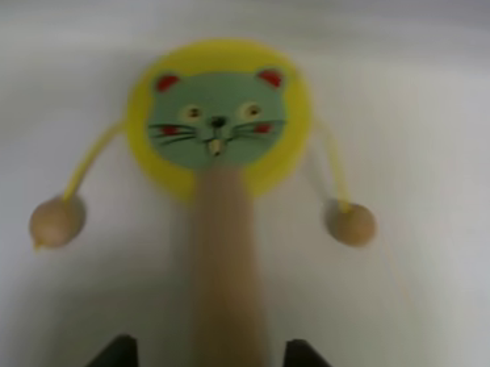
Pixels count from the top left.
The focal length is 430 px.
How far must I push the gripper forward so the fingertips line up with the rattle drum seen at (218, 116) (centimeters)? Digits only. 5
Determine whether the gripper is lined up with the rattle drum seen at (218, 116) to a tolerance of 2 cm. no
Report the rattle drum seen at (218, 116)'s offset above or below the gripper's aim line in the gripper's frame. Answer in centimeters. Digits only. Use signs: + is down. -4
